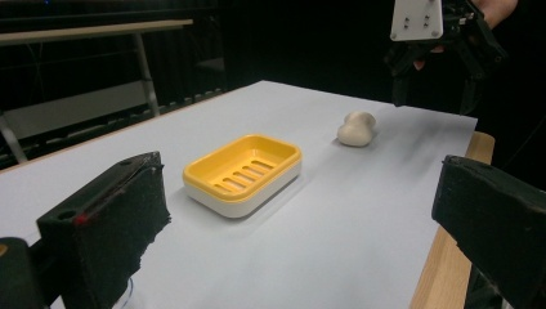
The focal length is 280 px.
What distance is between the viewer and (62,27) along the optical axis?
125.4cm

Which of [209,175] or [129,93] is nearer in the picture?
[209,175]

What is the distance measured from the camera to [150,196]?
0.281ft

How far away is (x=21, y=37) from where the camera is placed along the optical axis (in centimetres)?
115.5

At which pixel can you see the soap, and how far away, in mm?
(356, 129), 417 mm

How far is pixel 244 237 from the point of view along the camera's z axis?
271mm

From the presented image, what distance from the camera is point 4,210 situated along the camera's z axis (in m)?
0.317

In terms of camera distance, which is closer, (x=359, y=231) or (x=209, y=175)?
(x=359, y=231)

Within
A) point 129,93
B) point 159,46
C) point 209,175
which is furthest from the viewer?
point 159,46

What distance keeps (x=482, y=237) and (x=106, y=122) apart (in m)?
2.417

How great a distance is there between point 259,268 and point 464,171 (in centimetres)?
19.7

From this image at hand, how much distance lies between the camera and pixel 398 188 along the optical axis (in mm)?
333

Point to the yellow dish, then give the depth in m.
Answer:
(242,173), 0.353 m

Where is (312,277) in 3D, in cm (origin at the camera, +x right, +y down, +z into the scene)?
(3.2, 10.1, 23.0)

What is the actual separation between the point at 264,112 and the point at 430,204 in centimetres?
35.0

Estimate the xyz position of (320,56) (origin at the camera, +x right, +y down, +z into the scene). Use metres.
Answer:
(0.144, -0.304, 0.860)

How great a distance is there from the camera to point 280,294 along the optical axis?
218mm

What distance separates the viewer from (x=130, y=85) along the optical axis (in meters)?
1.781

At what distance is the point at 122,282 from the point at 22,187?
0.403m
